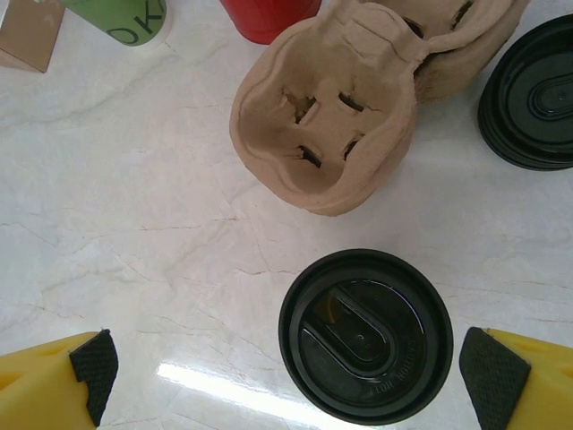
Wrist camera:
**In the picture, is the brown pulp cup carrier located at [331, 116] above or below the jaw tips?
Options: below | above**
above

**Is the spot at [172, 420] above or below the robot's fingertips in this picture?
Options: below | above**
below

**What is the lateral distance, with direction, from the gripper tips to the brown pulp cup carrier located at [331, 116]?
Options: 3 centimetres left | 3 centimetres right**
3 centimetres right

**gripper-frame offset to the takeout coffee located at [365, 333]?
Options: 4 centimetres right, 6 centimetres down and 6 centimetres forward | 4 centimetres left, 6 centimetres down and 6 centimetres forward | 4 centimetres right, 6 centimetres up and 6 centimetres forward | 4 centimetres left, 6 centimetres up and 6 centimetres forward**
4 centimetres right, 6 centimetres down and 6 centimetres forward

